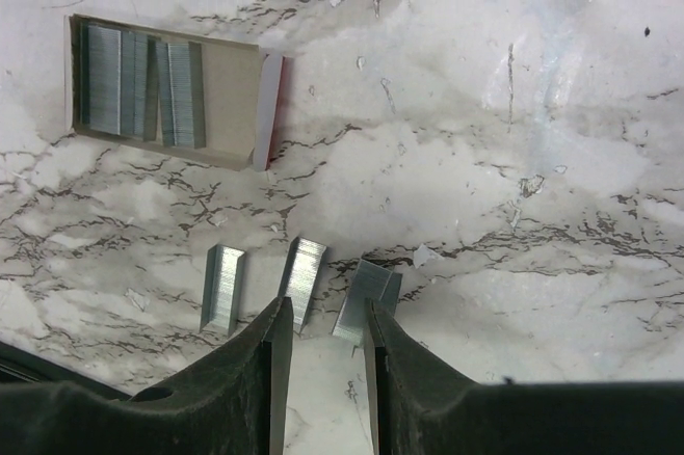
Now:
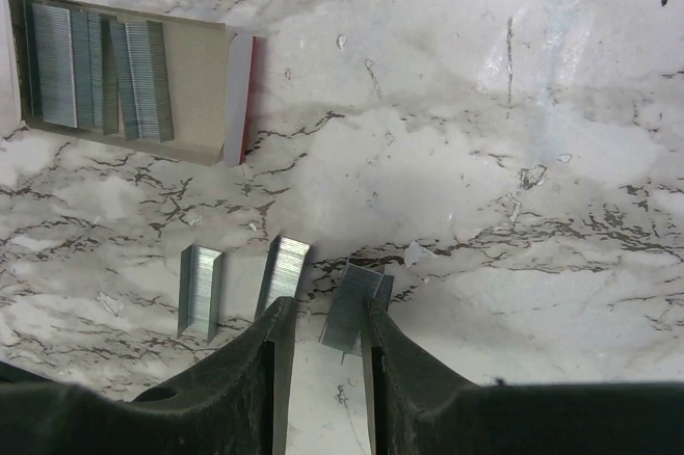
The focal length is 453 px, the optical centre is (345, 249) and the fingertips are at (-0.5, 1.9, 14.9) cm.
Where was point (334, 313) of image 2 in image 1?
[346, 310]
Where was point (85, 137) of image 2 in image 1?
[126, 143]
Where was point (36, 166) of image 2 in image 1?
[79, 170]
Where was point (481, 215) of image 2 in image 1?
[485, 220]
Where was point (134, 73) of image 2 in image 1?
[174, 87]
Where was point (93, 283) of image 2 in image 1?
[122, 279]
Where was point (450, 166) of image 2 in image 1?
[457, 175]
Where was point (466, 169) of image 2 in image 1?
[471, 178]
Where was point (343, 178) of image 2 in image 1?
[359, 184]
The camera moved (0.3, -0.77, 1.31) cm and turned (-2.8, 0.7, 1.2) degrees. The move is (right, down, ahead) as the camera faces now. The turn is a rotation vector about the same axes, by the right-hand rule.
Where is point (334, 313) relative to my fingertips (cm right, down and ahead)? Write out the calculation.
Match in image 1: (346, 310)
Lens distortion: small
Corrected for the turn = (346, 310) rotated by (2.8, -0.7, -1.2) degrees = (342, 288)
Disparity in y = 288 - 313 = -25 px
Pixels from centre = 288 - 249 = 39 px
Depth = (focal length * move down - pixels from centre * move ahead) / disparity = (453 * (-0.77) - 39 * 1.31) / (-25) = (-348.81 - 51.09) / (-25) = -399.9 / (-25) = 16.0 cm
Right of the camera = (x - centre x) * depth / focal length = (334 - 345) * 16.0 / 453 = -0.4 cm
Down from the camera = (y - centre y) * depth / focal length = (313 - 249) * 16.0 / 453 = 2.3 cm
Offset = (right, down, depth) - fingertips = (-0.4, 2.3, 16.0) - (-0.5, 1.9, 14.9) = (0.1, 0.4, 1.1) cm
Between the fingers? maybe
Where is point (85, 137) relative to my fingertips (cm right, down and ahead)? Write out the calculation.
Match in image 1: (126, 143)
Lens distortion: small
Corrected for the turn = (126, 143) rotated by (2.8, -0.7, -1.2) degrees = (114, 123)
Disparity in x = 114 - 85 = 29 px
Pixels from centre = 114 - 345 = -231 px
Depth = (focal length * move right - pixels from centre * move ahead) / disparity = (453 * 0.3 - (-231) * 1.31) / 29 = (135.9 - (-302.61)) / 29 = 438.51 / 29 = 15.1 cm
Right of the camera = (x - centre x) * depth / focal length = (85 - 345) * 15.1 / 453 = -8.7 cm
Down from the camera = (y - centre y) * depth / focal length = (137 - 249) * 15.1 / 453 = -3.7 cm
Offset = (right, down, depth) - fingertips = (-8.7, -3.7, 15.1) - (-0.5, 1.9, 14.9) = (-8.2, -5.6, 0.2) cm
Between the fingers? no
